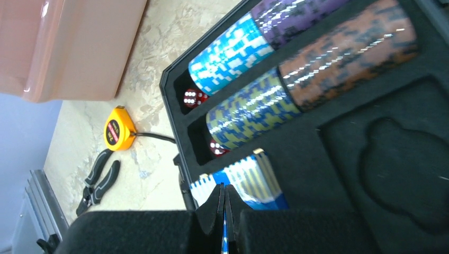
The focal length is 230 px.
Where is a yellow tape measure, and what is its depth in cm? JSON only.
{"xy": [119, 135], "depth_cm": 34.1}
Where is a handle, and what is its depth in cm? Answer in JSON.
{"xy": [109, 179], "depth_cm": 37.3}
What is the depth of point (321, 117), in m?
0.150
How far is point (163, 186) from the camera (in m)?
0.314
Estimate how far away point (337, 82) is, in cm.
13.6
